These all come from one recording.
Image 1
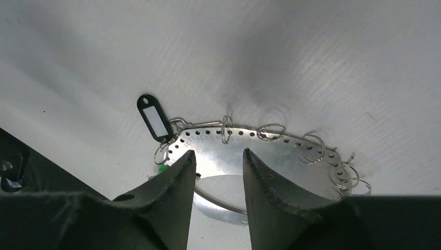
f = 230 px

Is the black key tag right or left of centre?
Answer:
Left
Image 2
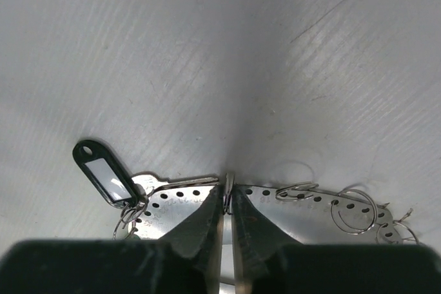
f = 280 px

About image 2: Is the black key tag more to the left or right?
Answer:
Left
